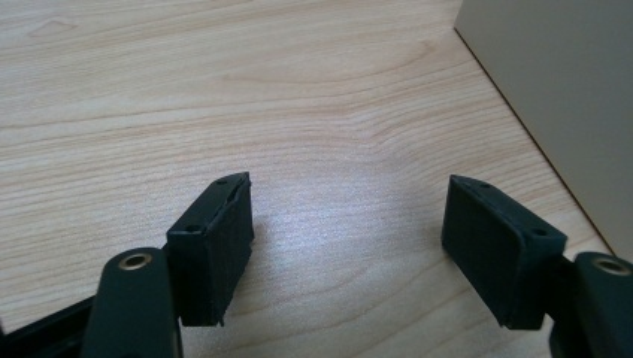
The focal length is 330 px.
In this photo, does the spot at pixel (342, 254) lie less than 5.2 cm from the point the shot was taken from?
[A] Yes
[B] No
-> B
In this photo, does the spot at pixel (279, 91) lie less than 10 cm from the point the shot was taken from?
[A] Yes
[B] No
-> B
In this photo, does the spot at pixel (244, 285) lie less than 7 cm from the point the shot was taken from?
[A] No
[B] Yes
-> A
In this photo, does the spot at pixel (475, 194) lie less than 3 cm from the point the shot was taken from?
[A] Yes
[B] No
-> B
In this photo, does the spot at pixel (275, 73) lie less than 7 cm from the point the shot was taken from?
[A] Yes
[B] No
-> B
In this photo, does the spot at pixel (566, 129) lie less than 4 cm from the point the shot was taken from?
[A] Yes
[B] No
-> B
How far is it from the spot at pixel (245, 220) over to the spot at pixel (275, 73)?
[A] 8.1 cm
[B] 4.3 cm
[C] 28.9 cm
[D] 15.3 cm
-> A
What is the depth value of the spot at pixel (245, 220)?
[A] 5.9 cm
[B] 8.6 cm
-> B
